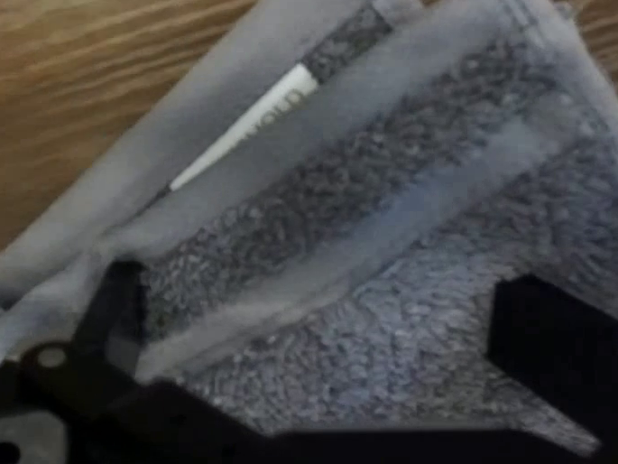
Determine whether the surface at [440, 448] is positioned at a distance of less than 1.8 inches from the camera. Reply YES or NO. NO
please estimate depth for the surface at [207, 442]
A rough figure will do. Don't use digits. three inches
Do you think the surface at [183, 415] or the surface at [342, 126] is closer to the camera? the surface at [183, 415]
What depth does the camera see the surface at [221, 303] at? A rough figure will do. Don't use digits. six inches
